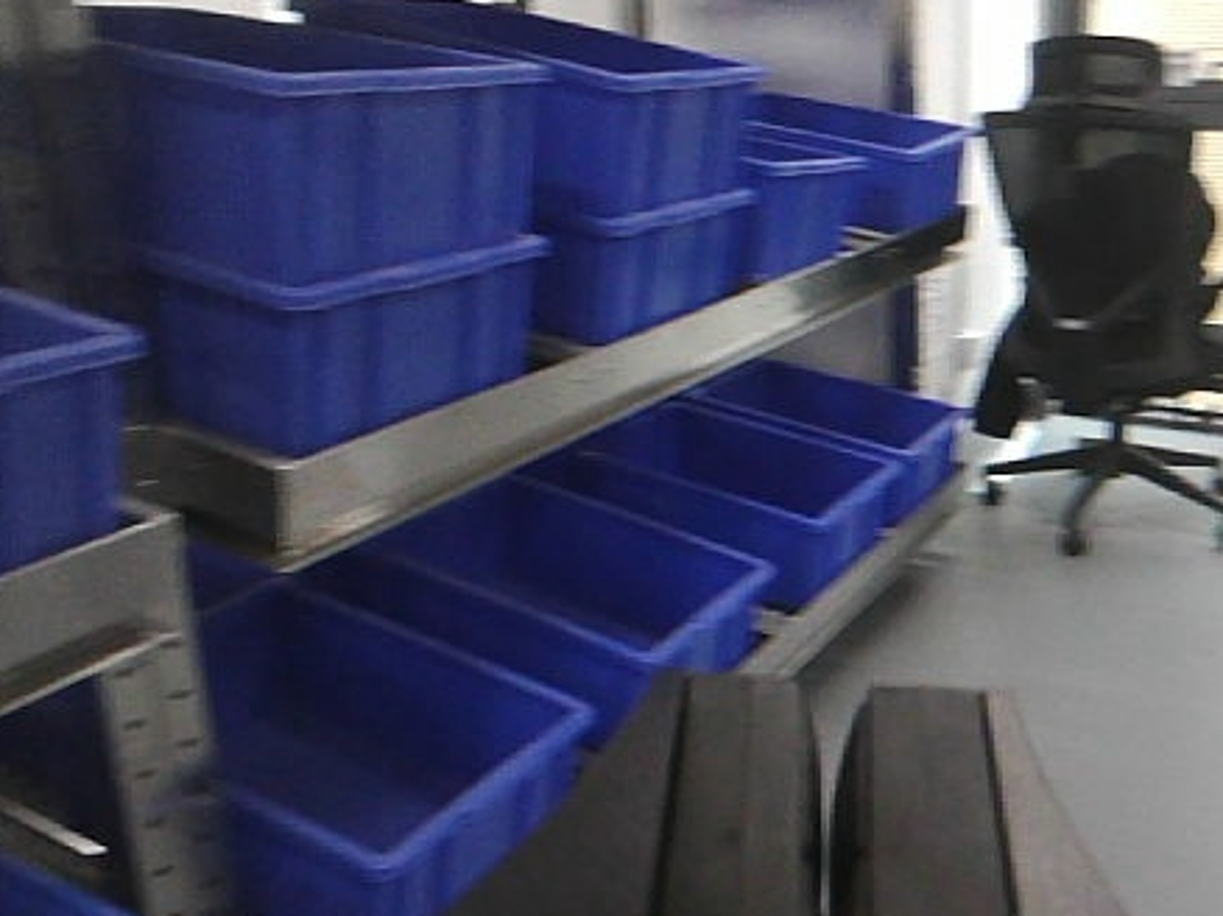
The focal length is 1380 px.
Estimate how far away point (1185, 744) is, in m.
2.250
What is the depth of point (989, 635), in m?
2.655
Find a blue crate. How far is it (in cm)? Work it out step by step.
Pixel: (26, 367)
Edge pixels: (40, 300), (40, 557)
Span in the image = 557 - 300 = 257 px
Actual span ≈ 16.5 cm
Distance from the camera = focal length × actual span / span in the image = 1380 × 16.5 / 257 = 88.6 cm
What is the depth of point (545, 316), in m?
1.582
